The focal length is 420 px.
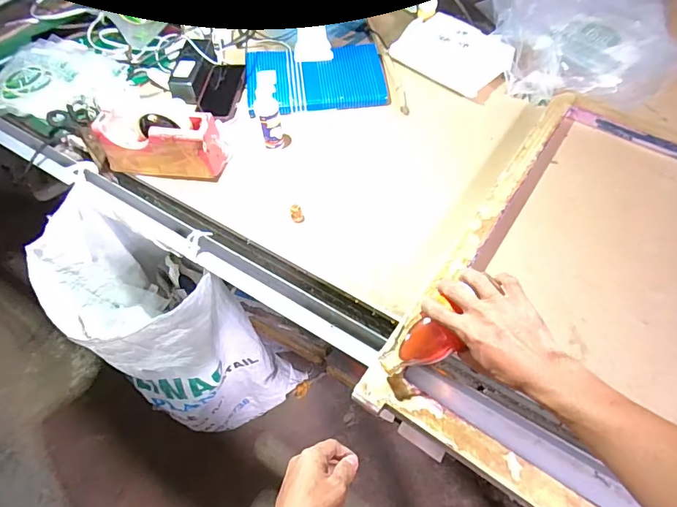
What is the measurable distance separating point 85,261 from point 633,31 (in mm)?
1270

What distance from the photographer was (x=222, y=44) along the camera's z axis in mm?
959

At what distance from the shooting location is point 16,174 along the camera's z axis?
5.693 feet

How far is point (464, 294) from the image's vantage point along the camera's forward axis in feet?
1.539

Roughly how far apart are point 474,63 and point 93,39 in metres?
0.897

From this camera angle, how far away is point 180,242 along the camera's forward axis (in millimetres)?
727

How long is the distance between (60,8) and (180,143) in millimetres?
830

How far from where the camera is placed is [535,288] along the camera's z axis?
2.119ft

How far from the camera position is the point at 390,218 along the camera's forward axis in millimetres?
784

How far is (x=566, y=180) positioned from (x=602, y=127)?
15.2 centimetres

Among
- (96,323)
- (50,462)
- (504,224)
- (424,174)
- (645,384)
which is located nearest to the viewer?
(645,384)

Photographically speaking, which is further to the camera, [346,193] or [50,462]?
[50,462]

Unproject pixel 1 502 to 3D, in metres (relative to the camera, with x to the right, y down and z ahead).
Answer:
(-1.021, 0.758, 1.288)

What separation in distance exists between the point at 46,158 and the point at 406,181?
717 mm

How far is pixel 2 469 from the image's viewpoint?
4.340 feet

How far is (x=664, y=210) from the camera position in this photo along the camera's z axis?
0.711m

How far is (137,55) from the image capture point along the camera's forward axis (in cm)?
96.5

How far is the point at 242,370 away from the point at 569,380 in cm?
86.3

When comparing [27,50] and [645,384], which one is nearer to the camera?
[645,384]

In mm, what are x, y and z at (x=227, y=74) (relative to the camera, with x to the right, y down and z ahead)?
(-246, -399, 945)

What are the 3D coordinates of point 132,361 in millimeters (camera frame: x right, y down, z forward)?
(-398, 208, 820)

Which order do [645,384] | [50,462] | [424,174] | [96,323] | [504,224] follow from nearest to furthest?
[645,384] → [504,224] → [424,174] → [96,323] → [50,462]

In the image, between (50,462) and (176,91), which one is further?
(50,462)
